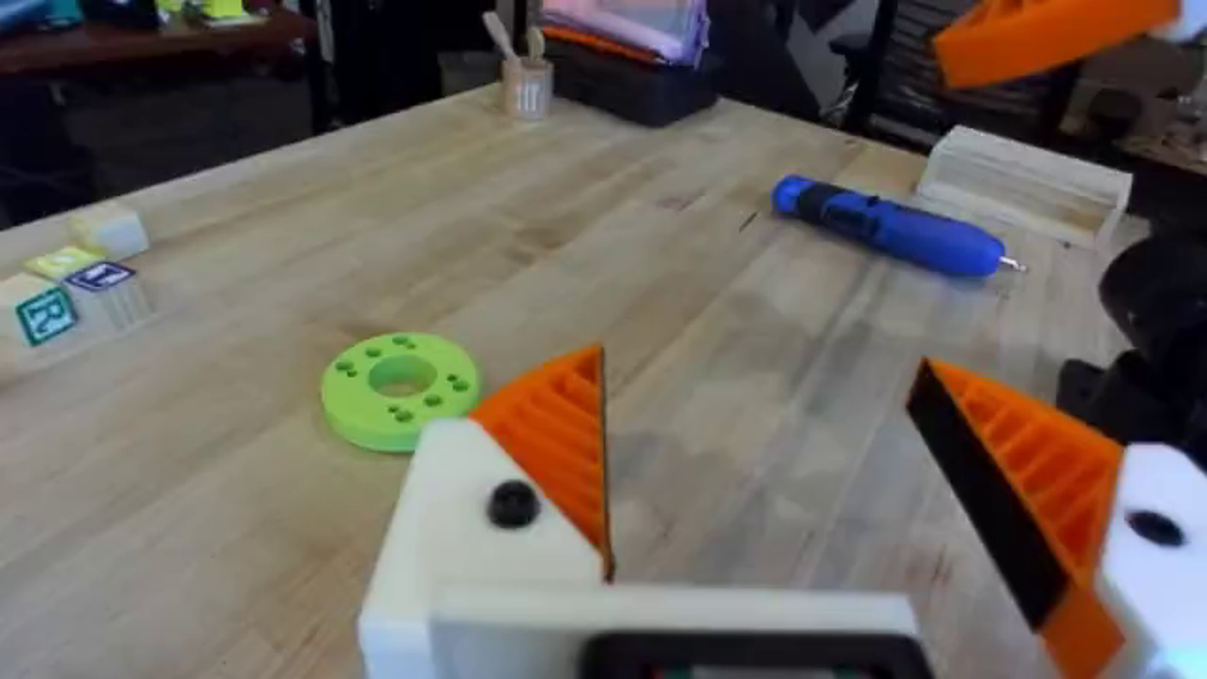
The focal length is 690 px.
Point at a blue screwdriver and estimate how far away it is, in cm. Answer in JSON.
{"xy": [936, 242], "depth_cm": 60.2}
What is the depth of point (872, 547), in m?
0.361
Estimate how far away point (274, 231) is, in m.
0.543
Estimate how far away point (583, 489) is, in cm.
12.2
